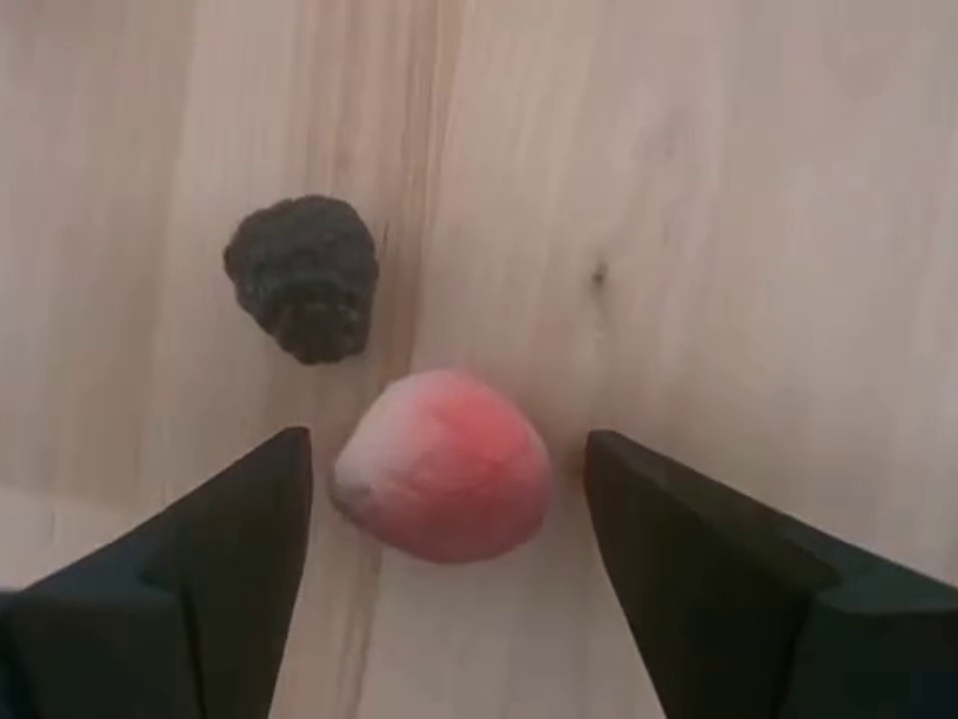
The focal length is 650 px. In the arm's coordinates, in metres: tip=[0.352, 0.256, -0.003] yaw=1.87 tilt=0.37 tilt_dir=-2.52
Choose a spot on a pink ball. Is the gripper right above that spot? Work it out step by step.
Pink ball: at (442, 478)
Where the gripper would land: (459, 464)
Offset right in the picture ≈ -0.002 m
Offset up in the picture ≈ 0.002 m
Picture right, in the arm's axes = (cos(yaw), sin(yaw)) = (cos(1.87), sin(1.87)) = (-0.295, 0.956)
Picture up, in the arm's axes = (-sin(yaw), cos(yaw)) = (-0.956, -0.295)
Move = offset right × picture right + offset up × picture up = -0.002 × (-0.295, 0.956) + 0.002 × (-0.956, -0.295) = (-0.001, -0.003) m
New position = tip + move = (0.352, 0.256) + (-0.001, -0.003) = (0.351, 0.253) m
Distance to move = √((-0.001)² + (-0.003)²) = 0.003 m
Lined up (within 0.02 m)? 0.003 < 0.02, so yes
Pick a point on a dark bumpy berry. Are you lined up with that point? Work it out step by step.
Dark bumpy berry: at (300, 250)
Where the gripper would land: (459, 464)
Offset right in the picture ≈ -0.022 m
Offset up in the picture ≈ 0.033 m
Picture right, in the arm's axes = (cos(yaw), sin(yaw)) = (cos(1.87), sin(1.87)) = (-0.295, 0.956)
Picture up, in the arm's axes = (-sin(yaw), cos(yaw)) = (-0.956, -0.295)
Move = offset right × picture right + offset up × picture up = -0.022 × (-0.295, 0.956) + 0.033 × (-0.956, -0.295) = (-0.025, -0.031) m
New position = tip + move = (0.352, 0.256) + (-0.025, -0.031) = (0.327, 0.225) m
Distance to move = √((-0.025)² + (-0.031)²) = 0.040 m
Lined up (within 0.02 m)? 0.040 ≥ 0.02, so no
